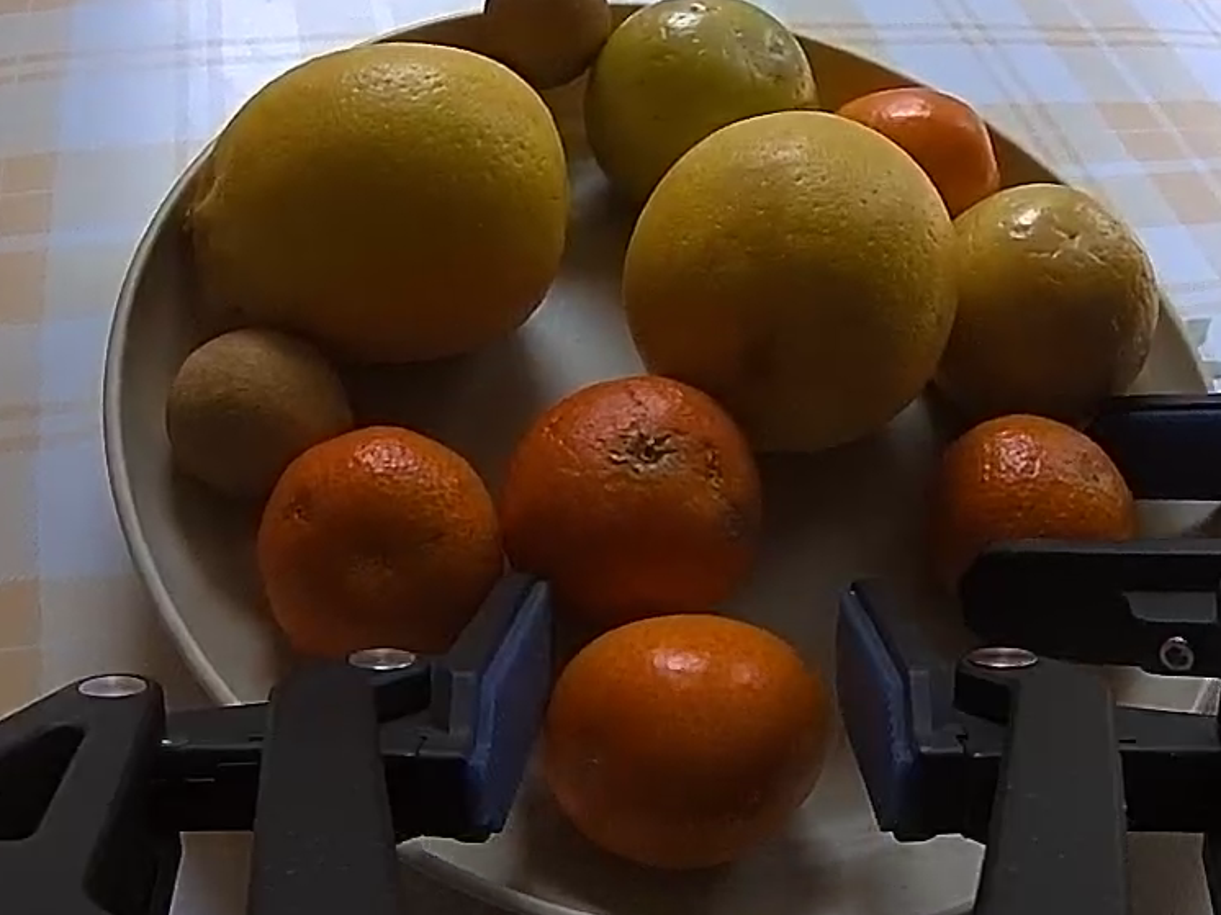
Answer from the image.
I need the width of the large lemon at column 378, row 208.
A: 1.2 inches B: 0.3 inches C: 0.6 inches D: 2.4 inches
D
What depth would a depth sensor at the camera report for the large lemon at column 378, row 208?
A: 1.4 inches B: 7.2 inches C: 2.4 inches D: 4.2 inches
B
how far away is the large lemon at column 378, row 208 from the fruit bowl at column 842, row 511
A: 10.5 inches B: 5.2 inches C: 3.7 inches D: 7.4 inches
C
